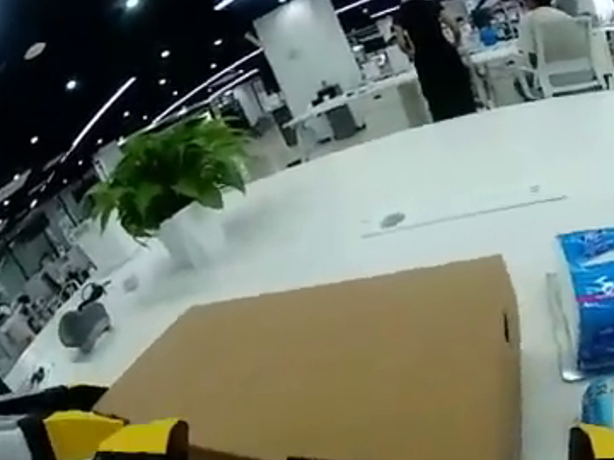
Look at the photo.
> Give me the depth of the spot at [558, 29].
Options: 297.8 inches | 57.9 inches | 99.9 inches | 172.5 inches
57.9 inches
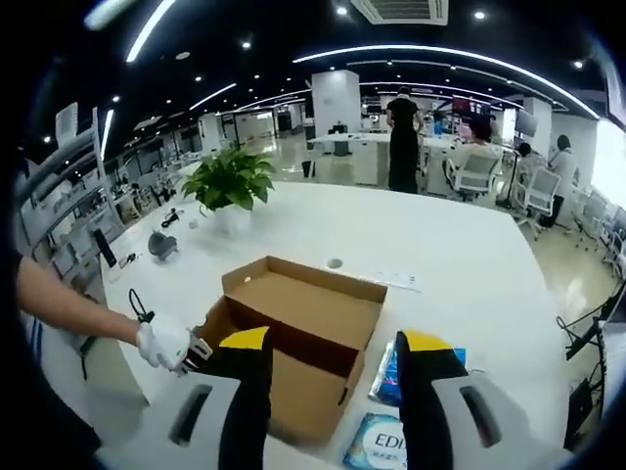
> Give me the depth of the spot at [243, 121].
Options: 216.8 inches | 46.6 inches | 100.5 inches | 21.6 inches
216.8 inches
